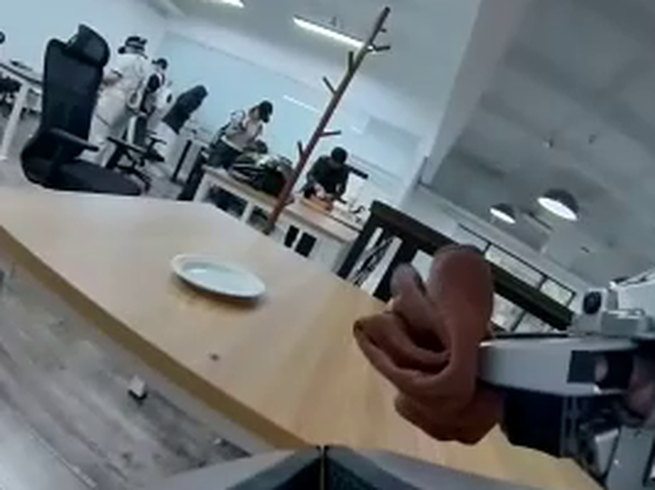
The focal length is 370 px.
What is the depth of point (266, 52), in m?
5.527
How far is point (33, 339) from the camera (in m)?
1.232
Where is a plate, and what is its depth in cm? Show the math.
Location: (192, 268)
Endpoints: (172, 263), (263, 291)
Size in the image = √((263 − 172)² + (291 − 263)²) = 95 px
Physical size ≈ 15.6 cm
Distance = focal length × physical size ÷ size in the image = 370 × 15.6 ÷ 95 = 60.8 cm
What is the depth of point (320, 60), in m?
5.378
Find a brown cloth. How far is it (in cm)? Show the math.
Location: (430, 329)
Endpoints: (365, 351), (478, 344)
Size in the image = √((478 − 365)² + (351 − 344)²) = 113 px
Physical size ≈ 5.8 cm
Distance = focal length × physical size ÷ size in the image = 370 × 5.8 ÷ 113 = 19.0 cm
